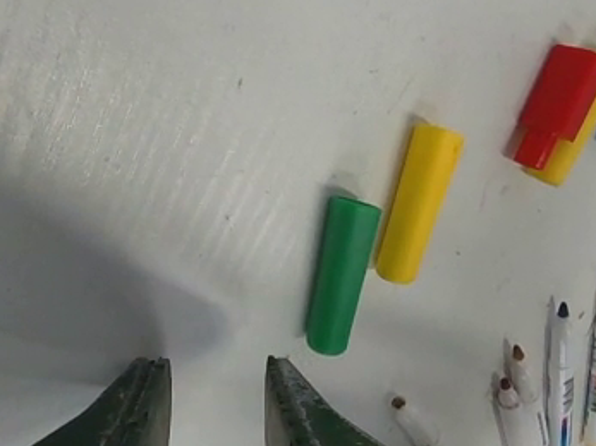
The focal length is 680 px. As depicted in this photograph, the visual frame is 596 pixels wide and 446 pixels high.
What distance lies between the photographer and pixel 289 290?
167 mm

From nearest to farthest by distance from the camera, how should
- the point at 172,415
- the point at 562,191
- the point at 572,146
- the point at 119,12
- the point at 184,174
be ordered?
the point at 119,12, the point at 184,174, the point at 172,415, the point at 572,146, the point at 562,191

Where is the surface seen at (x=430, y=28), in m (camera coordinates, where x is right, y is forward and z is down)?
(0.030, 0.166, -0.045)

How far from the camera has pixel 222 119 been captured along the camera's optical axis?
0.442 ft

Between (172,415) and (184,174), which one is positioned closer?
(184,174)

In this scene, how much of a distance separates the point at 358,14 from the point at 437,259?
84 mm

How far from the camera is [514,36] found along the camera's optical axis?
189 millimetres

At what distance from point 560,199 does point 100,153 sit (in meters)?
0.175

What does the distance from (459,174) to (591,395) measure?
0.198 meters

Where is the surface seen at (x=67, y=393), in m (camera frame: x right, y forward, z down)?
(-0.048, 0.133, 0.035)

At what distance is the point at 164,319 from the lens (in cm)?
14.3

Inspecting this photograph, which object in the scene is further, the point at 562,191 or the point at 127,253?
the point at 562,191

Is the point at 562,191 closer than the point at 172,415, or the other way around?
the point at 172,415

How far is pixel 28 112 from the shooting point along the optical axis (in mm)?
108

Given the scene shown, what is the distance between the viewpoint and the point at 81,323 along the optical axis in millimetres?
129

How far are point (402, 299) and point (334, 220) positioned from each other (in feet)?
0.166

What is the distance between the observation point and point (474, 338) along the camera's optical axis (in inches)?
9.51

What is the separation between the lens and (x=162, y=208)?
0.133m

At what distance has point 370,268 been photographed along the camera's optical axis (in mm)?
186

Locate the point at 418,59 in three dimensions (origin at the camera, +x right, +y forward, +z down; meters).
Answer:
(0.028, 0.167, -0.038)

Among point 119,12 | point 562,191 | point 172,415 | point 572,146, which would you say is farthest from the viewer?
point 562,191

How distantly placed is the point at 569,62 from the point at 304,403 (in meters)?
0.138

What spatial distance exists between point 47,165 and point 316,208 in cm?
6.9
